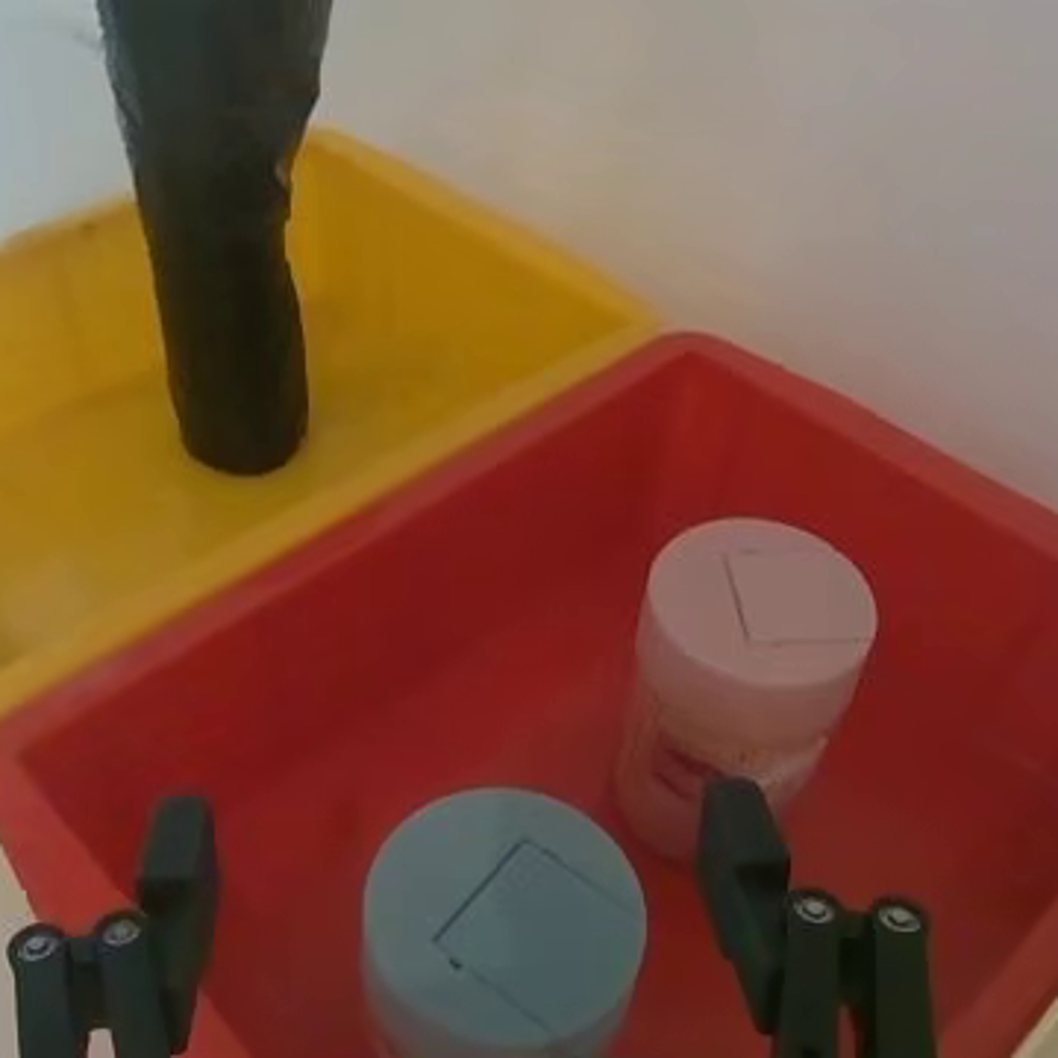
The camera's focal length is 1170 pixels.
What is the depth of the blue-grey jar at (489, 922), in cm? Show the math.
Real size: about 4.9 cm
Edges: (362, 922), (648, 922)
Size in pixels = 648 - 362 = 286 px
Depth = focal length * real size / size in pixels = 1170 * 4.9 / 286 = 20.0 cm
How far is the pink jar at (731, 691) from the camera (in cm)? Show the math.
Real size: about 4.6 cm
Edges: (633, 671), (844, 714)
Size in pixels = sqrt((844 - 633)^2 + (714 - 671)^2) = 215 px
Depth = focal length * real size / size in pixels = 1170 * 4.6 / 215 = 25.0 cm
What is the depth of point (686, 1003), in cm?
27.3
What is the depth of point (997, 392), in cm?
35.0
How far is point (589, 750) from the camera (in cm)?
32.3
